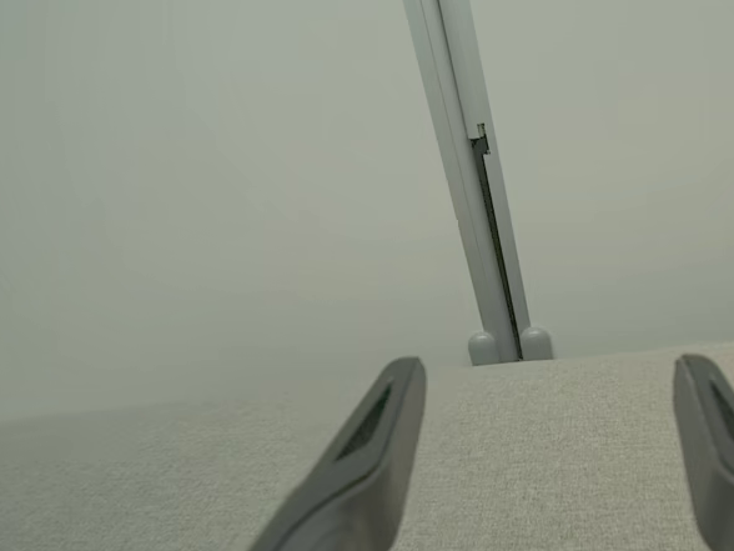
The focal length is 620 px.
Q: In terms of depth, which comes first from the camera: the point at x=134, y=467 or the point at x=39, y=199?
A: The nearer one is the point at x=134, y=467.
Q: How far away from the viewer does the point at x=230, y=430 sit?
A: Around 47.1cm.
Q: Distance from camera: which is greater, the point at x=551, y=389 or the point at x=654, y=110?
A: The point at x=654, y=110 is further away.
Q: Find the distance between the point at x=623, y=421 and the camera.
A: It's about 33.2cm away.
